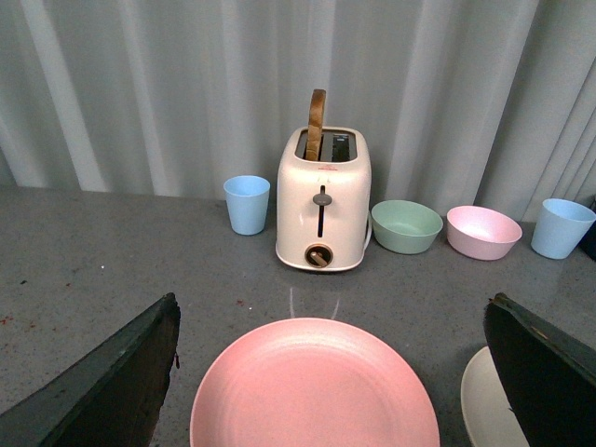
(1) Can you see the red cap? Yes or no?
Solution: No
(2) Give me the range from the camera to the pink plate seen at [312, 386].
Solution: Around 0.394 m.
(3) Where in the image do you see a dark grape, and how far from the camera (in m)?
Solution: I can't spot any dark grape.
